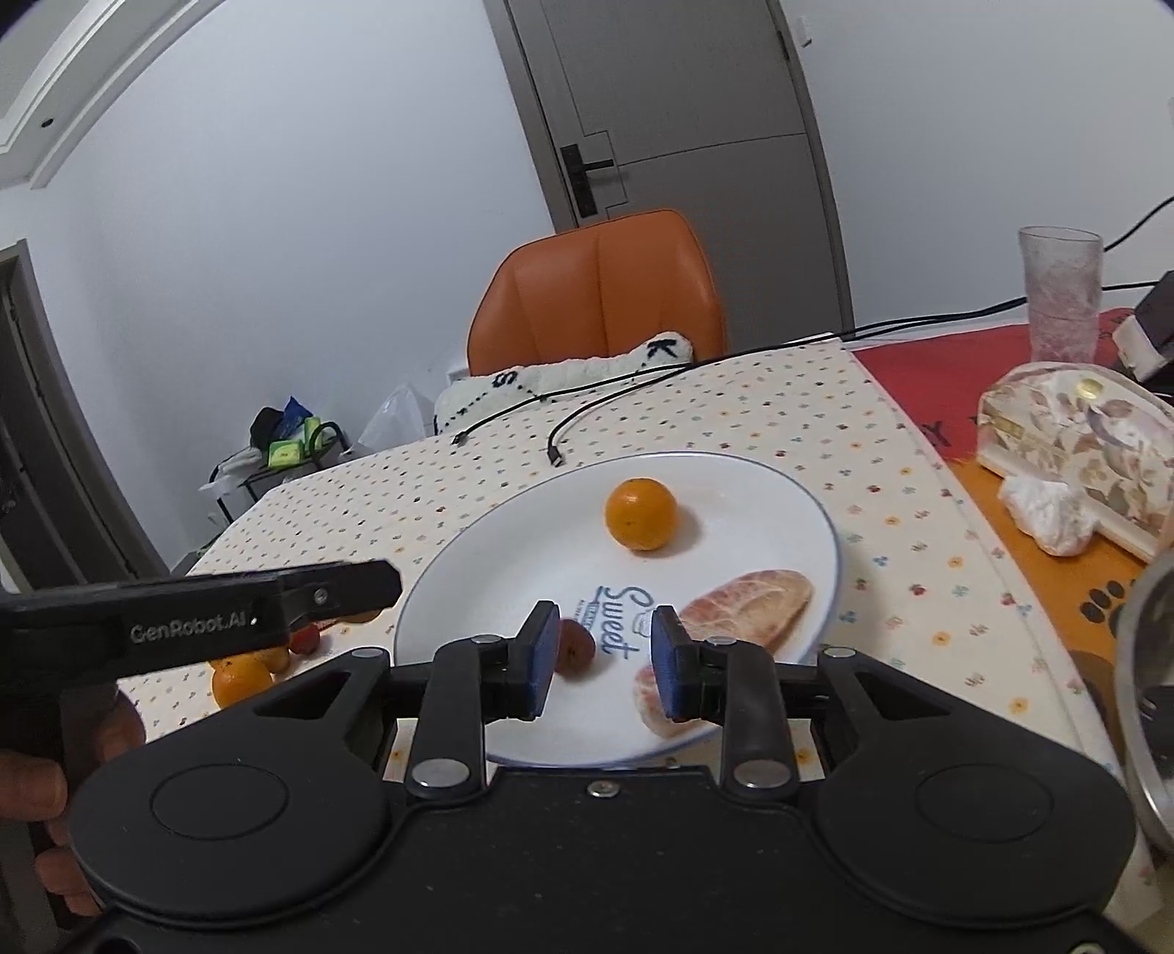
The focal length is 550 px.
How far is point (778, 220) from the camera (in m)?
1.523
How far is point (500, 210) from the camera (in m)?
1.560
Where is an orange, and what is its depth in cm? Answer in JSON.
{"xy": [640, 512], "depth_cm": 28.6}
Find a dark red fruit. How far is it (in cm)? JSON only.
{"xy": [574, 646], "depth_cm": 23.5}
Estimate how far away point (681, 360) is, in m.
0.771
